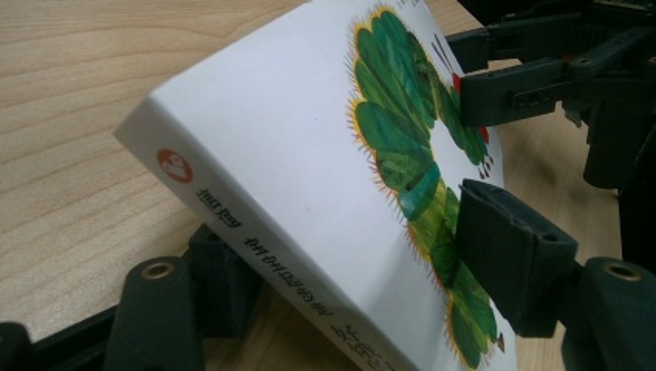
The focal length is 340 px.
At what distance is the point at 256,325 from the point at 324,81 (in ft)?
0.23

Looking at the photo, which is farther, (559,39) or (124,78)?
(559,39)

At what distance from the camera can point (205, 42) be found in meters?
0.15

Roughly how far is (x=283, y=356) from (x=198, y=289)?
0.04m

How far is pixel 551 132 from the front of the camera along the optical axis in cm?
31.1

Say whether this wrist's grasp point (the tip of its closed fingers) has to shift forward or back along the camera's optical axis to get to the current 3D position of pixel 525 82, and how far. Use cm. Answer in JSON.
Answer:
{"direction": "forward", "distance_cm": 3.1}

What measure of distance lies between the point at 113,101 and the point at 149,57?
27 millimetres

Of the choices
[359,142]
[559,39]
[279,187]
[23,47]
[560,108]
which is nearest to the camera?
[279,187]

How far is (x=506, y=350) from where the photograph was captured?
0.10 meters

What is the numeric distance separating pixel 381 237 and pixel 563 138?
0.34 meters

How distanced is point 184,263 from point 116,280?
0.03 metres

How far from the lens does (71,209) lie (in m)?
0.09

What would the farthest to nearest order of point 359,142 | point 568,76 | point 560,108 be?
point 560,108
point 568,76
point 359,142

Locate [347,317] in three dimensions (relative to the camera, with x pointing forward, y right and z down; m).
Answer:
(0.061, 0.003, 0.024)

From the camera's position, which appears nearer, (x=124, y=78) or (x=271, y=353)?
(x=271, y=353)

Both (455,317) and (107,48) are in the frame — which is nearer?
(455,317)

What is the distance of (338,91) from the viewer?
7.4cm

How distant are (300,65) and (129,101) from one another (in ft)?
0.25

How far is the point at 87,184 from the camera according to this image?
0.09m

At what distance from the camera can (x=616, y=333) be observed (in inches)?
1.82

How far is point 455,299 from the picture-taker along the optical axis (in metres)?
0.09

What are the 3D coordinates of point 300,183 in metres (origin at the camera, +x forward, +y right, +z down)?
(0.058, -0.005, 0.000)

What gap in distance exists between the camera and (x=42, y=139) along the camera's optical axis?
9.3 cm

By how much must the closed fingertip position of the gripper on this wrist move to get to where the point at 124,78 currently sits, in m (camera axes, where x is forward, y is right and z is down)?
(0.003, -0.081, -0.045)

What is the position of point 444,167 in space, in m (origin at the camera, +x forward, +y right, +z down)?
(0.109, 0.038, -0.006)

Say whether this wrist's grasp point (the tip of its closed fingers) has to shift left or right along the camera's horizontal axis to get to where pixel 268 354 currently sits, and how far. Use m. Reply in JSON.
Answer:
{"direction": "left", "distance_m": 0.027}

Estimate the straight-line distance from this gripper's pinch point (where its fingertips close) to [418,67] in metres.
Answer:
0.06
